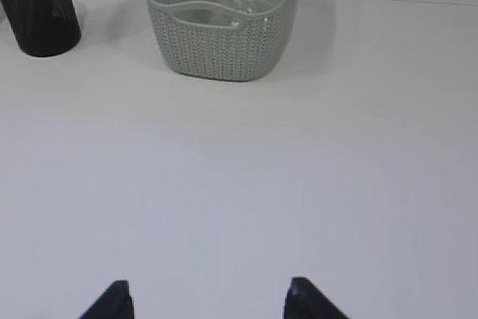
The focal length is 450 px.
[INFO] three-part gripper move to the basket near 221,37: 24 mm right, 32 mm up, 392 mm forward
